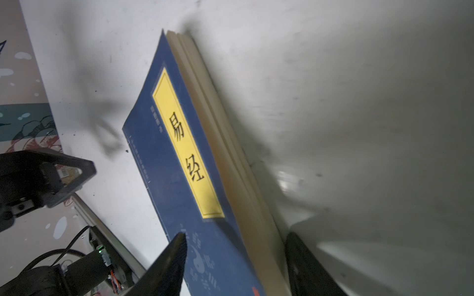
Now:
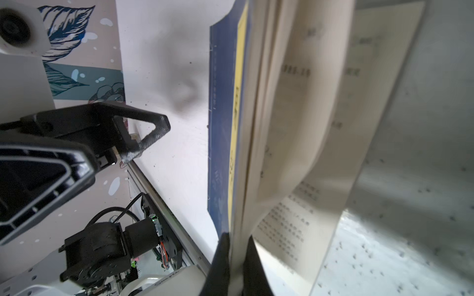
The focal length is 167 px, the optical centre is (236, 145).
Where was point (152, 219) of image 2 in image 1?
[99, 250]
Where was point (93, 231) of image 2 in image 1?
[25, 279]
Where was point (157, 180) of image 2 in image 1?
[99, 209]
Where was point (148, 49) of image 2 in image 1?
[65, 81]
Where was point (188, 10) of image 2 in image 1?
[85, 46]
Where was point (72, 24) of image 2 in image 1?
out of view
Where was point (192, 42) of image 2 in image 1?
[93, 73]
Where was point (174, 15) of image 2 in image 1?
[76, 49]
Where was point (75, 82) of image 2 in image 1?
out of view
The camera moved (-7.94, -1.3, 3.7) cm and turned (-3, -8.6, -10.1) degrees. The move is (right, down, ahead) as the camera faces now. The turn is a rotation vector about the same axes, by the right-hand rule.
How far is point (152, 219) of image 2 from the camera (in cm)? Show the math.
In image 1: (99, 250)
Lens distortion: small, but non-square pixels can throw off triangulation
Depth by eye ≈ 37.5 cm
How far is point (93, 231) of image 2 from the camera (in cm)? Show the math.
In image 1: (25, 279)
Lens distortion: small, but non-square pixels can throw off triangulation
Depth by eye ≈ 30.8 cm
